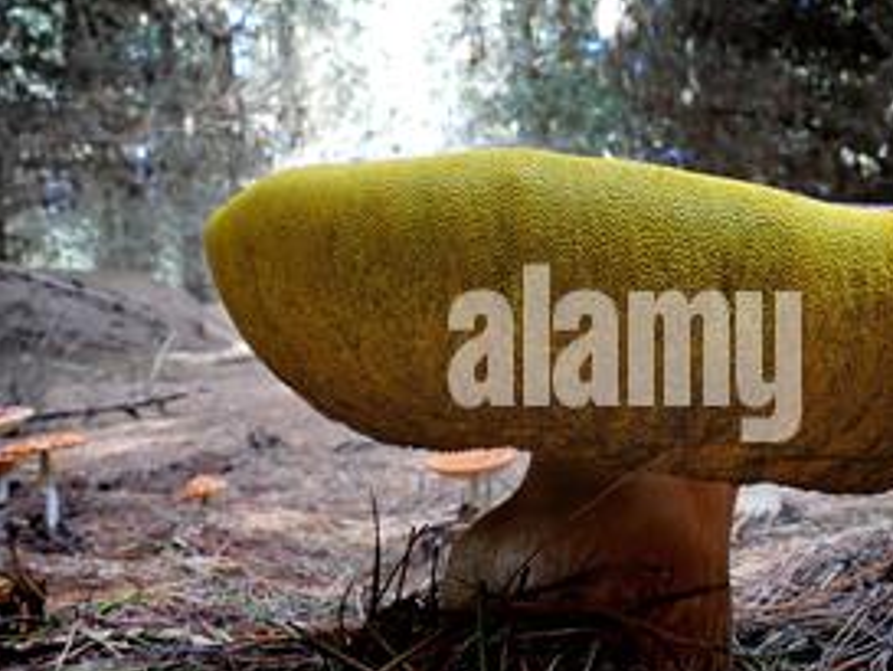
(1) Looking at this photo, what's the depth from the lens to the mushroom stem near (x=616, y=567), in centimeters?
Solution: Roughly 36 centimeters.
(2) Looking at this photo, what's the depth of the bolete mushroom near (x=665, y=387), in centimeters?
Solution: Roughly 30 centimeters.
